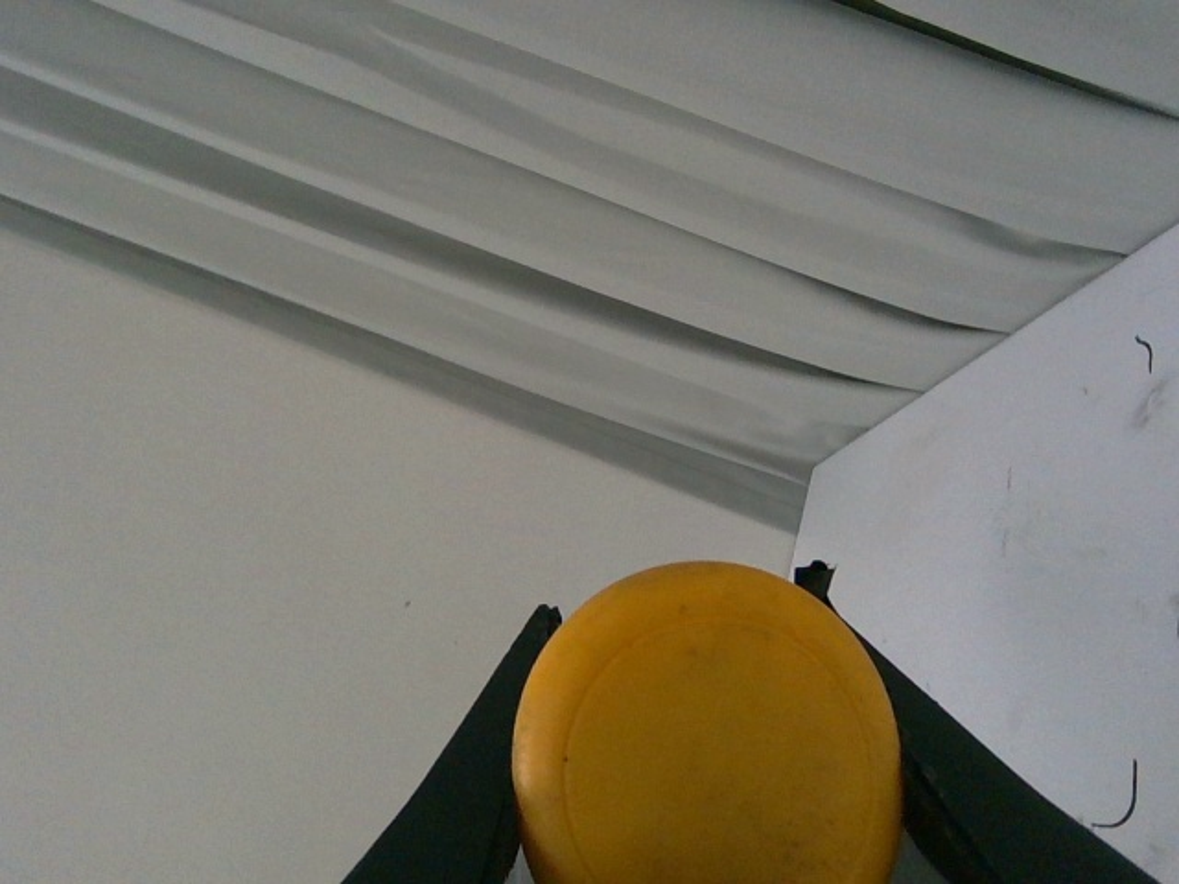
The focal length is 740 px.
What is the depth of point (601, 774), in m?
0.066
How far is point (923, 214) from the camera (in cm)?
50.0
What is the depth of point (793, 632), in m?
0.071
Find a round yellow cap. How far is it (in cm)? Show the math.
Location: (708, 728)
Edges: (514, 722), (894, 722)
Span in pixels = 894 - 514 = 380 px
Physical span ≈ 3.7 cm
Depth = focal length * physical span / span in pixels = 740 * 3.7 / 380 = 7.2 cm
